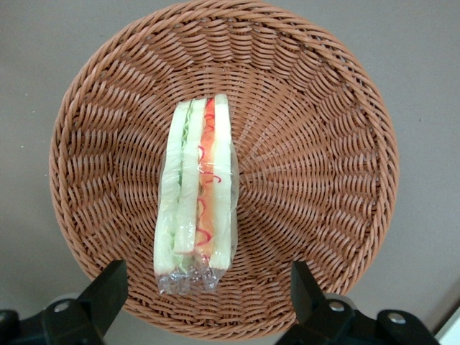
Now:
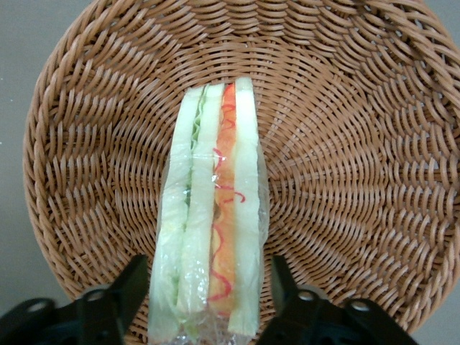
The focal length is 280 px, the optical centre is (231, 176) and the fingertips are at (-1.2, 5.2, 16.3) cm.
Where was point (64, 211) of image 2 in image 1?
[79, 199]
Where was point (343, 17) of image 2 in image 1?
[292, 51]
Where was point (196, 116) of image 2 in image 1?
[185, 123]
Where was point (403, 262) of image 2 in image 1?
[346, 234]
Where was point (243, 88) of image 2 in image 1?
[220, 102]
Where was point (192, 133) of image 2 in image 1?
[183, 135]
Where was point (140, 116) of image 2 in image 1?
[140, 124]
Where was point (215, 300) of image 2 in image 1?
[200, 245]
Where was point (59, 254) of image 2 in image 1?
[76, 233]
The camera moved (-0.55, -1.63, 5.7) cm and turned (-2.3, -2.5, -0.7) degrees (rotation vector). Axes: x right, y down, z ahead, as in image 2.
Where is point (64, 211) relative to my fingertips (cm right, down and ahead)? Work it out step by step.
Match in image 1: (79, 199)
Lens distortion: small
Corrected for the turn = (79, 199) rotated by (2.3, 2.5, 0.7) degrees = (95, 186)
Disparity in x = 95 - 64 = 31 px
Pixels from centre = 95 - 231 = -136 px
Depth = (focal length · move right - pixels from centre · move ahead) / disparity = (280 · (-0.55) - (-136) · 5.7) / 31 = (-154 - (-775.2)) / 31 = 621.2 / 31 = 20.0 cm
Right of the camera ≈ -12.1 cm
Down from the camera ≈ 2.6 cm
From the fingertips = (right, down, depth) - fingertips = (-12.1, 2.6, 20.0) - (-1.2, 5.2, 16.3) = (-10.9, -2.6, 3.7) cm
Between the fingers? no
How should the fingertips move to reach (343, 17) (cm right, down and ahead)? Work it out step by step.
Match in image 1: (292, 51)
Lens distortion: small
Corrected for the turn = (292, 51) rotated by (2.3, 2.5, 0.7) degrees = (308, 37)
Disparity in x = 308 - 343 = -35 px
Pixels from centre = 308 - 231 = 77 px
Depth = (focal length · move right - pixels from centre · move ahead) / disparity = (280 · (-0.55) - 77 · 5.7) / (-35) = (-154 - 438.9) / (-35) = -592.9 / (-35) = 16.9 cm
Right of the camera = (x - centre x) · depth / focal length = (343 - 231) · 16.9 / 280 = 6.8 cm
Down from the camera = (y - centre y) · depth / focal length = (17 - 176) · 16.9 / 280 = -9.6 cm
From the fingertips = (right, down, depth) - fingertips = (6.8, -9.6, 16.9) - (-1.2, 5.2, 16.3) = (8.0, -14.8, 0.6) cm
Between the fingers? no
